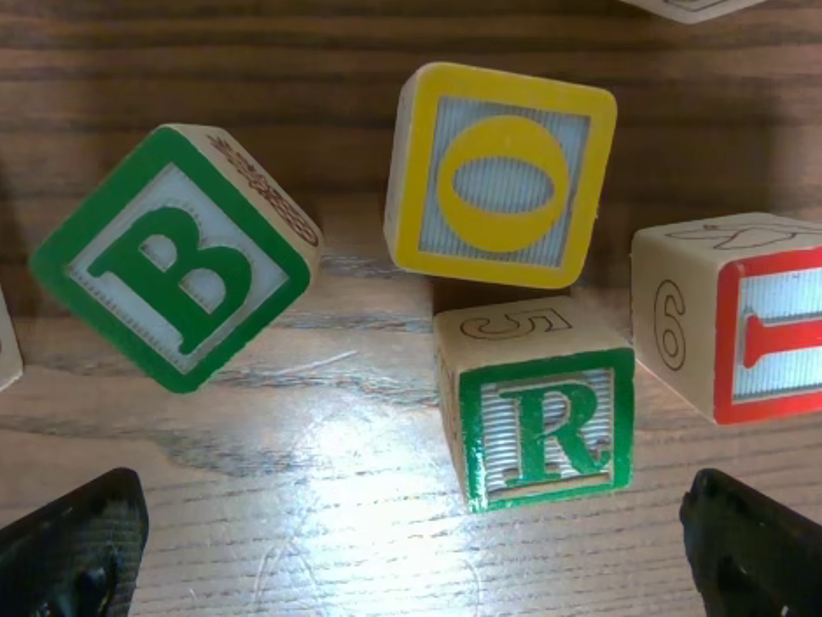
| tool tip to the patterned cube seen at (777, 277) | 7cm |
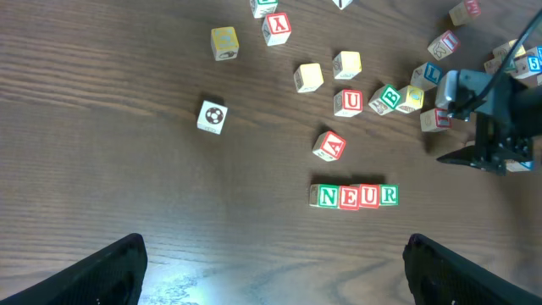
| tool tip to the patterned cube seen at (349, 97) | 33cm |
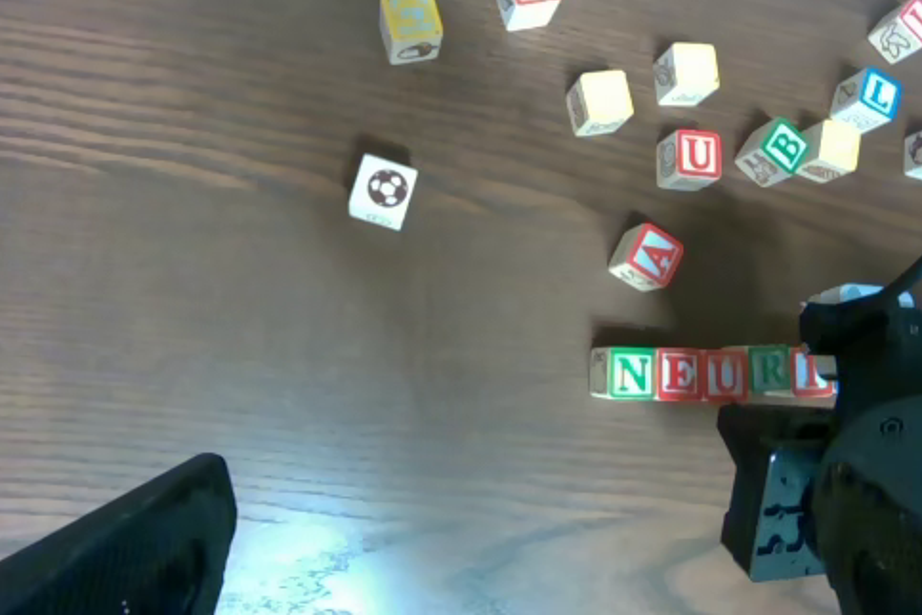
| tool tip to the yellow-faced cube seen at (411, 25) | 32cm |
